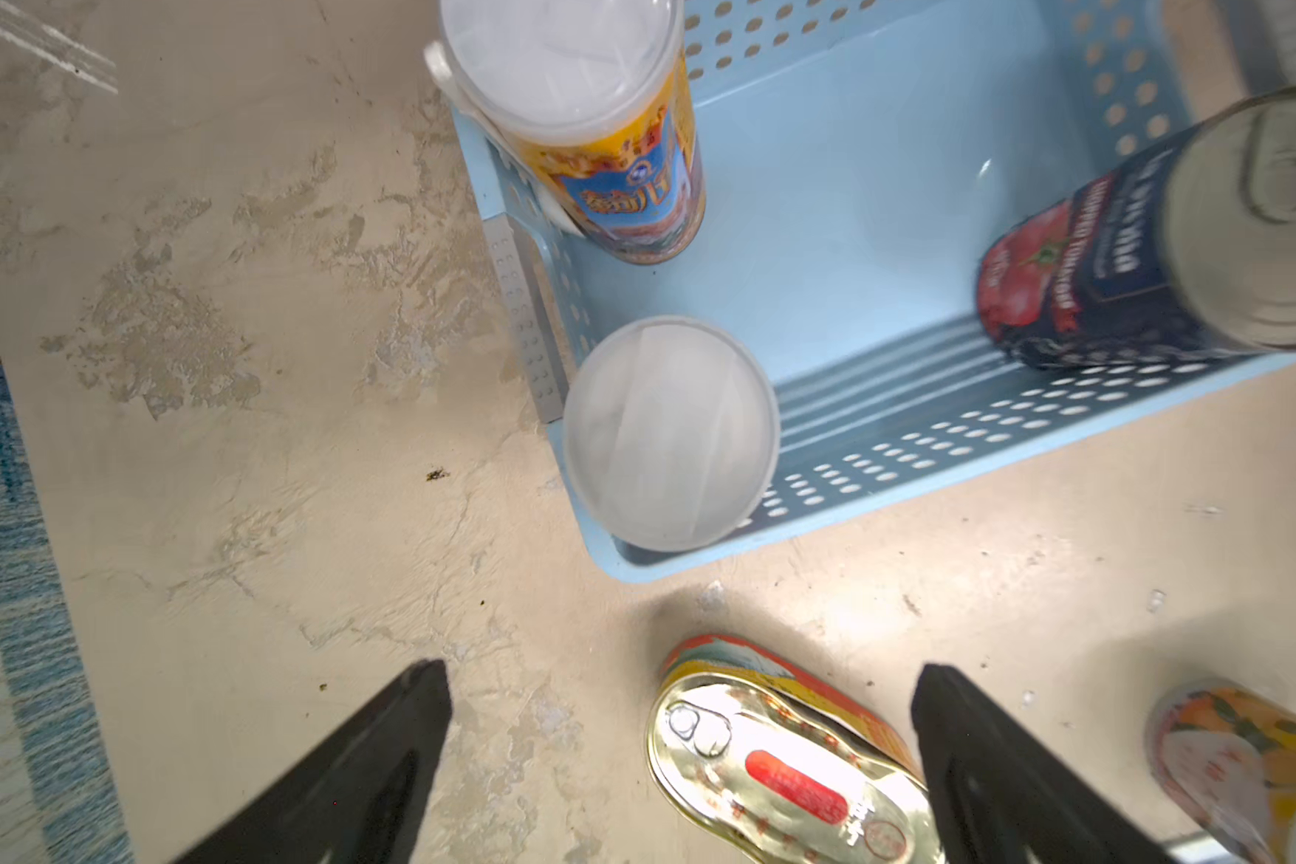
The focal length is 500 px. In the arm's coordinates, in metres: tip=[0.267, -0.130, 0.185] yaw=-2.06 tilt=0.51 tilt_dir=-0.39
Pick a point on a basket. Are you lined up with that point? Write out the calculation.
Basket: at (903, 111)
Spot straight below the gripper: (706, 523)
Gap right in the picture: about 0.103 m
Gap up in the picture: about 0.196 m
Picture right, in the arm's axes = (cos(yaw), sin(yaw)) = (cos(-2.06), sin(-2.06)) = (-0.470, -0.883)
Picture up, in the arm's axes = (-sin(yaw), cos(yaw)) = (0.883, -0.470)
Move = gap right * picture right + gap up * picture up = 0.103 * (-0.470, -0.883) + 0.196 * (0.883, -0.470) = (0.125, -0.183) m
Goal = tip + move = (0.267, -0.130) + (0.125, -0.183) = (0.392, -0.313) m
Distance to move = sqrt(0.125^2 + (-0.183)^2) = 0.222 m
Lined up (within 0.02 m)? 0.222 >= 0.02, so no
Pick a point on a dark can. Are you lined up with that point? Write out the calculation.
Dark can: at (1238, 244)
Spot straight below the gripper: (706, 523)
Gap right in the picture: about 0.155 m
Gap up in the picture: about 0.095 m
Picture right, in the arm's axes = (cos(yaw), sin(yaw)) = (cos(-2.06), sin(-2.06)) = (-0.470, -0.883)
Picture up, in the arm's axes = (-sin(yaw), cos(yaw)) = (0.883, -0.470)
Move = gap right * picture right + gap up * picture up = 0.155 * (-0.470, -0.883) + 0.095 * (0.883, -0.470) = (0.011, -0.182) m
Goal = tip + move = (0.267, -0.130) + (0.011, -0.182) = (0.278, -0.312) m
Distance to move = sqrt(0.011^2 + (-0.182)^2) = 0.182 m
Lined up (within 0.02 m)? 0.182 >= 0.02, so no
